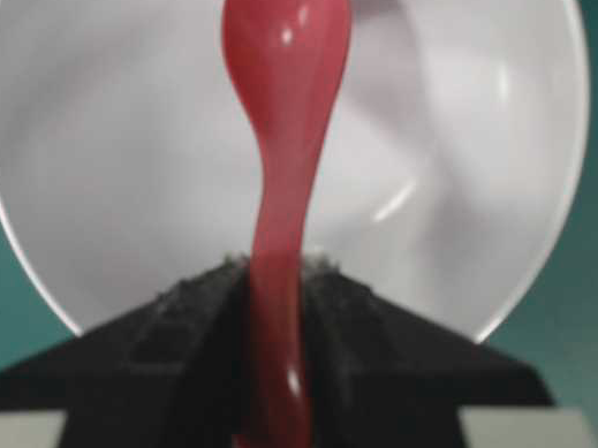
From the lens, the spot at pixel (592,167) is about 0.229 m away.
The camera sees the spot at pixel (168,145) at a depth of 0.237 m.
The spot at pixel (528,113) sits 0.185 m from the camera.
The camera is separated from the spot at pixel (13,210) by 0.198 m.
